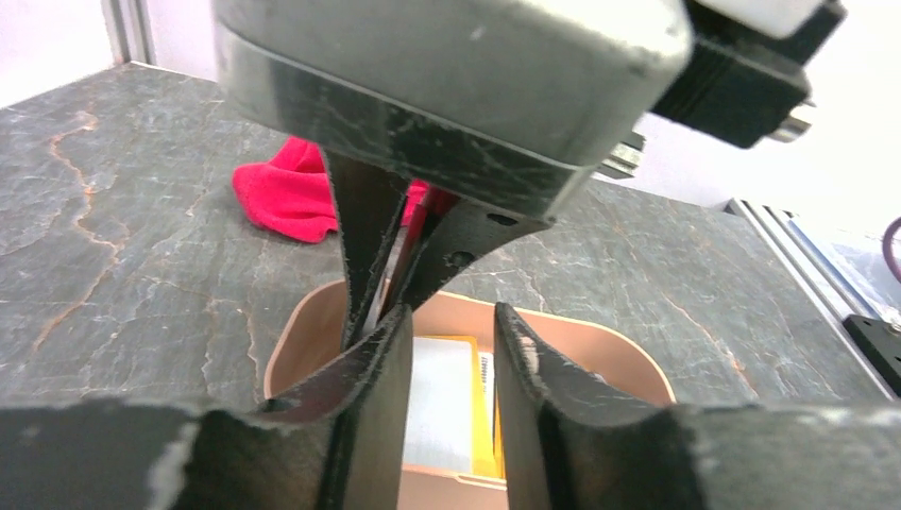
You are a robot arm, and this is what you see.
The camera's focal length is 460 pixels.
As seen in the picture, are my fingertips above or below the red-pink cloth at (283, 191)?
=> below
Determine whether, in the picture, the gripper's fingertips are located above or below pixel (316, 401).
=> above
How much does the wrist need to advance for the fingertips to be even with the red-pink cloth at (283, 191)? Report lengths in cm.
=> 15.5 cm
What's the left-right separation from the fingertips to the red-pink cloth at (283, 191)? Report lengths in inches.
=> 4.6 in left
